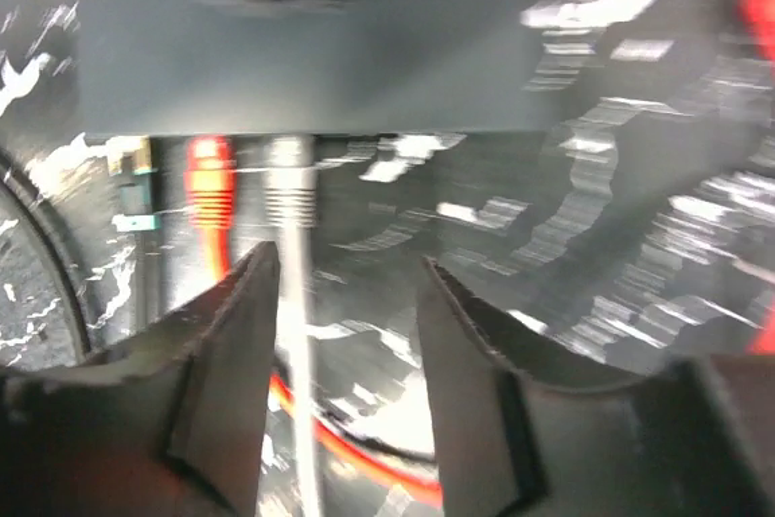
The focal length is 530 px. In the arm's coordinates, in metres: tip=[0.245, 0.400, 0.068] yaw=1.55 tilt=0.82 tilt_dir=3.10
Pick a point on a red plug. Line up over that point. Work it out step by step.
Red plug: pixel (211, 167)
Going straight down, the gripper lands at: (343, 242)
Offset right in the image ≈ -0.046 m
Offset up in the image ≈ 0.029 m
Image right, in the arm's axes = (cos(yaw), sin(yaw)) = (cos(1.55), sin(1.55)) = (0.021, 1.000)
Image up, in the arm's axes = (-sin(yaw), cos(yaw)) = (-1.000, 0.021)
Move = offset right × image right + offset up × image up = -0.046 × (0.021, 1.000) + 0.029 × (-1.000, 0.021) = (-0.030, -0.045) m
New position = tip + move = (0.245, 0.400) + (-0.030, -0.045) = (0.215, 0.355) m
Length of the move = √((-0.030)² + (-0.045)²) = 0.054 m
Already lined up (within 0.02 m)? 0.054 ≥ 0.02, so no
